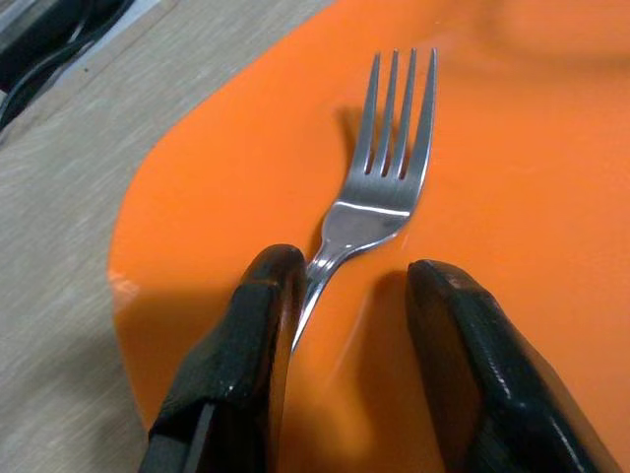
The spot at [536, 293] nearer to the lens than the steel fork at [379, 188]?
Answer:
Yes
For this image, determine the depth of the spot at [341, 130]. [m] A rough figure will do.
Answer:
0.14 metres, roughly.
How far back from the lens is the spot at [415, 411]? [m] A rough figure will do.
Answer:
I'd estimate 0.09 metres.
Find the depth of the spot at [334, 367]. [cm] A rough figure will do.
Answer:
10 centimetres, roughly.
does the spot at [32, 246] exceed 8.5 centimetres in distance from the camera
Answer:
Yes
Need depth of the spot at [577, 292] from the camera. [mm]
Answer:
I'd say 94 millimetres.
